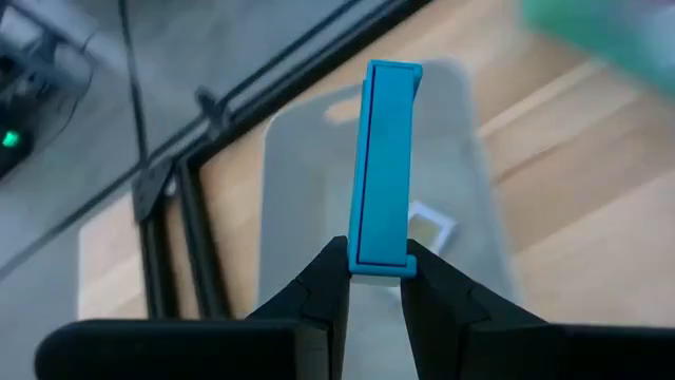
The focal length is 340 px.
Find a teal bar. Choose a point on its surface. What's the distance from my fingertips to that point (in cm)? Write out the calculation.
Where the fingertips would meet: at (372, 253), depth: about 11.0 cm
Teal bar: at (384, 158), depth: about 8.9 cm
Ahead = object depth - fingertip depth = 8.9 - 11.0 = -2.1 cm
Right of the fingertips: about 0.1 cm
Down from the fingertips: about -2.8 cm
Total distance = sqrt(ahead^2 + right^2 + down^2) = sqrt((-2.1)^2 + 0.1^2 + (-2.8)^2) = 3.5 cm
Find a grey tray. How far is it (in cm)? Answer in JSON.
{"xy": [315, 168], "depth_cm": 28.5}
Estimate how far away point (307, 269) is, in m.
0.081
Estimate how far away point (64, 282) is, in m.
1.736
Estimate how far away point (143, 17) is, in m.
2.534
